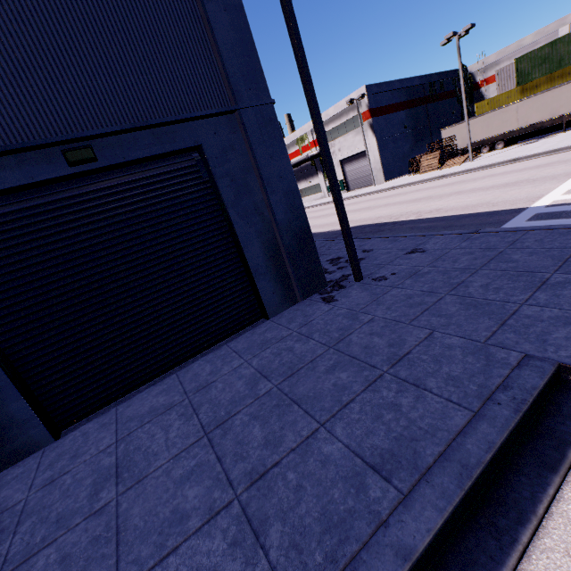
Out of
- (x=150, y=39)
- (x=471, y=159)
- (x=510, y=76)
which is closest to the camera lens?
(x=150, y=39)

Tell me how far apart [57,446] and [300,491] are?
4.88m

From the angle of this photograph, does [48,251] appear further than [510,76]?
No

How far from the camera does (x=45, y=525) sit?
364cm

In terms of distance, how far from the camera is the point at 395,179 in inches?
1341

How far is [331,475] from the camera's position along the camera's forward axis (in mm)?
3029

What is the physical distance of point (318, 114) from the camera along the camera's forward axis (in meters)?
6.61

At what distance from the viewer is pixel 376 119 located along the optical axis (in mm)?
33906

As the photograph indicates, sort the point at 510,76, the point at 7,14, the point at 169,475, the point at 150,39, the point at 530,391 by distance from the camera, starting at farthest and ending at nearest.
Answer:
the point at 510,76
the point at 150,39
the point at 7,14
the point at 169,475
the point at 530,391

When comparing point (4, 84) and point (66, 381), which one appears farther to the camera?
point (66, 381)

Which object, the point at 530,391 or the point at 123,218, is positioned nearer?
the point at 530,391

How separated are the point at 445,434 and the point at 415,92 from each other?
1803 inches

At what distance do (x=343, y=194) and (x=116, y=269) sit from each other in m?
37.8

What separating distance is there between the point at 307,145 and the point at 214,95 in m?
42.2

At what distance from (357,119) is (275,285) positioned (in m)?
35.8

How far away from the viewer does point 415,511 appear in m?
2.46

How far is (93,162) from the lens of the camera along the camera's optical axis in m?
5.36

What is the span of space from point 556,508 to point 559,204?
33.8ft

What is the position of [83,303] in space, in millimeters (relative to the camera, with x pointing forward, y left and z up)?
(5785, 4095, -371)

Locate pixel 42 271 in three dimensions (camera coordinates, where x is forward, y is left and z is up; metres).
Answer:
(5.41, 4.60, 0.26)

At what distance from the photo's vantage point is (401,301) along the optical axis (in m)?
6.05

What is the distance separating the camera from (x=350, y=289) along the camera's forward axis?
7.53 m

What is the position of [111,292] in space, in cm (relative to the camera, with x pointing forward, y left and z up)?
(602, 366, -14)
